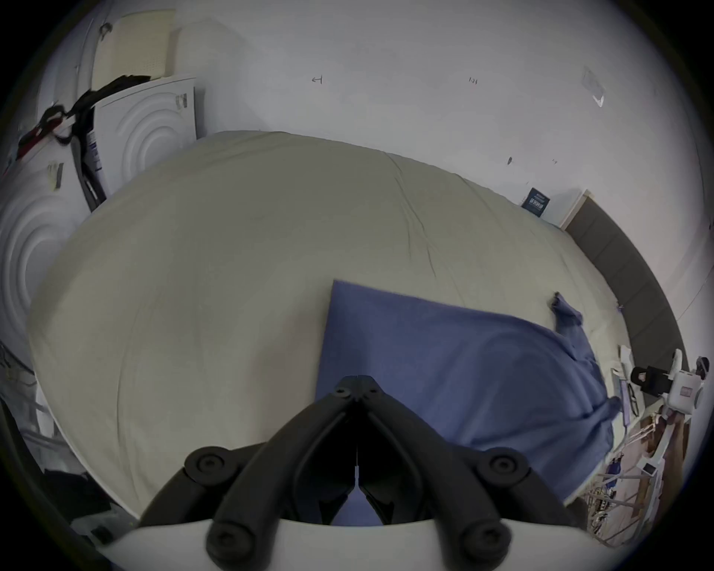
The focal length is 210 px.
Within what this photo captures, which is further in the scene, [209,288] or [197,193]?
[197,193]

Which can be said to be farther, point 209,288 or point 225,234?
point 225,234

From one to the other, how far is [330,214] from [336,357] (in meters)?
0.248

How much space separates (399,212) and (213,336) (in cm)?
38.3

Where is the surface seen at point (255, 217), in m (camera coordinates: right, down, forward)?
(-0.166, -0.113, 0.309)

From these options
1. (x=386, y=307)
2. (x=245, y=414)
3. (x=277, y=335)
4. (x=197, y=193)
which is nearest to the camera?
(x=245, y=414)

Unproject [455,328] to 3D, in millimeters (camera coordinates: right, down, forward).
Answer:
(128, 54, 253)

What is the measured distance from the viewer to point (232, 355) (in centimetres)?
17.9

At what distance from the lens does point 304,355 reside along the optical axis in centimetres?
19.8

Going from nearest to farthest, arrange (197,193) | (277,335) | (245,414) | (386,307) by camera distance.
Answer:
(245,414) → (277,335) → (386,307) → (197,193)

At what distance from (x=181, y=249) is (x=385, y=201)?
1.288 ft

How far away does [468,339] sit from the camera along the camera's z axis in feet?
0.812

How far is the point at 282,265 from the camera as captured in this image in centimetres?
26.0

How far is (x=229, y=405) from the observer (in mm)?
149

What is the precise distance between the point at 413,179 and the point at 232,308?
584mm

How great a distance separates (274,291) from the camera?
0.770 ft

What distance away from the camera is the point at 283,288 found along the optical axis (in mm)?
240

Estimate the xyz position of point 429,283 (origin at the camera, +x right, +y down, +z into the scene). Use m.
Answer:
(0.106, -0.004, 0.298)

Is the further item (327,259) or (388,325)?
(327,259)

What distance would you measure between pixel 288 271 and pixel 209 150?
24.87 inches

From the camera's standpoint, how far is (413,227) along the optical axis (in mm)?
382

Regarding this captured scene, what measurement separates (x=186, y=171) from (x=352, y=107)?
0.706m

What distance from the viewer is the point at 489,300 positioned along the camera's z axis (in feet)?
1.008
